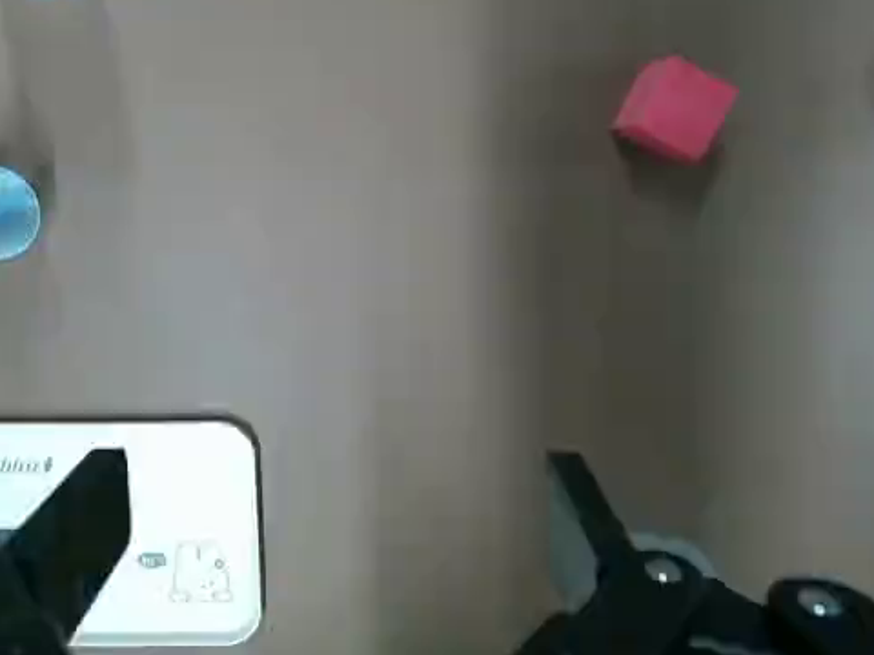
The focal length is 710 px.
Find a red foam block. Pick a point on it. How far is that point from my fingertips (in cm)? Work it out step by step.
Where the fingertips would meet: at (340, 463), depth: about 15.6 cm
Red foam block: at (676, 106), depth: about 54.7 cm
Forward = object depth - fingertip depth = 54.7 - 15.6 = 39.1 cm
Right of the fingertips: about 24.0 cm
Down from the fingertips: about -15.0 cm
Straight-line distance = sqrt(forward^2 + right^2 + down^2) = sqrt(39.1^2 + 24.0^2 + (-15.0)^2) = 48.3 cm
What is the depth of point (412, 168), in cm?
61.2
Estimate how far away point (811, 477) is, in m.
0.647
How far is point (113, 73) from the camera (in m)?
0.601
